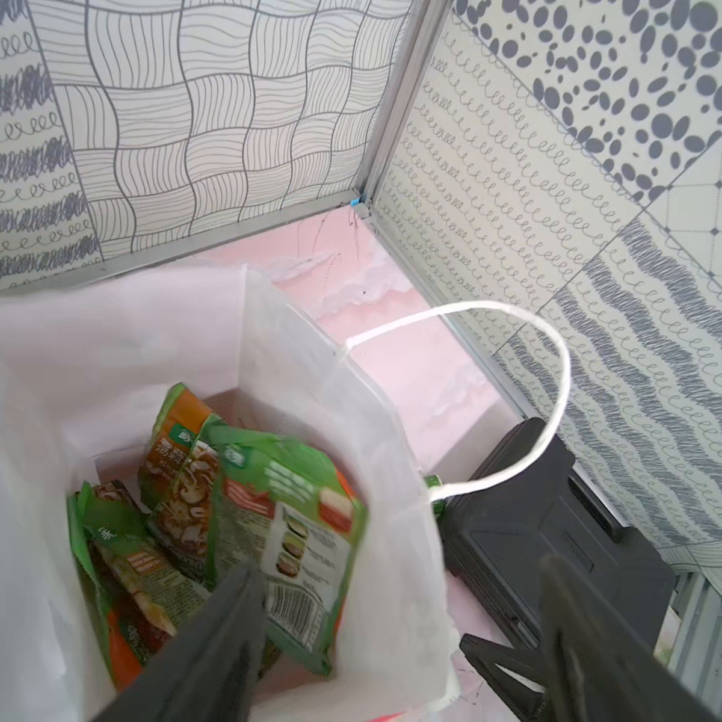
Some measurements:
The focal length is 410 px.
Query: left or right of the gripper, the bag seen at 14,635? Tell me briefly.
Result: Left.
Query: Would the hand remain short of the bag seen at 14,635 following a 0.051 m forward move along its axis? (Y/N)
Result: N
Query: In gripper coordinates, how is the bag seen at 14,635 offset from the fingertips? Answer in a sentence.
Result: The gripper should go 0.140 m left, 0.063 m down and 0.024 m forward.
